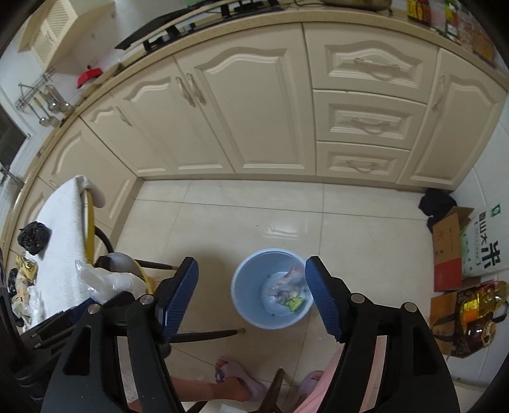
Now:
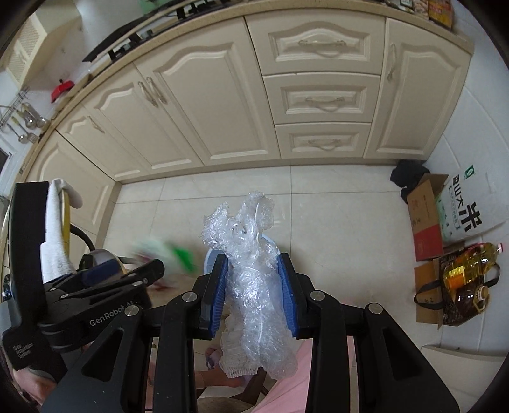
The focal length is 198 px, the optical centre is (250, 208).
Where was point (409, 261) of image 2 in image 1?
[427, 291]
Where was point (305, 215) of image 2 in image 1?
[334, 236]
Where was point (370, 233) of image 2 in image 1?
[394, 260]
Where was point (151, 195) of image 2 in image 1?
[175, 195]
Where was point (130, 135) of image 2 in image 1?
[160, 132]
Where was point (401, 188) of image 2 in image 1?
[428, 217]
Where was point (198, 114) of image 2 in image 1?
[237, 119]
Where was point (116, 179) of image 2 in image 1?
[138, 174]
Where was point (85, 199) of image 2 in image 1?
[104, 191]
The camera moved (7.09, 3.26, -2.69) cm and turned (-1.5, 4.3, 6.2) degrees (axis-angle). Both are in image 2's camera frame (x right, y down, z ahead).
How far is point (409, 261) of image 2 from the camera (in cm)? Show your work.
In image 1: (427, 291)
Lens distortion: too large to triangulate
Depth by eye ≈ 64.2 cm
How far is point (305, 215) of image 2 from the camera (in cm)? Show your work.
In image 1: (334, 236)
Lens distortion: too large to triangulate
Depth by eye ≈ 86.2 cm
